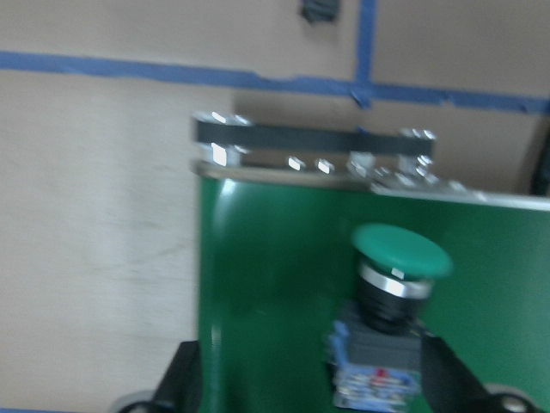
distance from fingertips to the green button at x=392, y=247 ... 2.2 inches
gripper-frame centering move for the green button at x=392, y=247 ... 1.5 inches right, 1.5 inches up
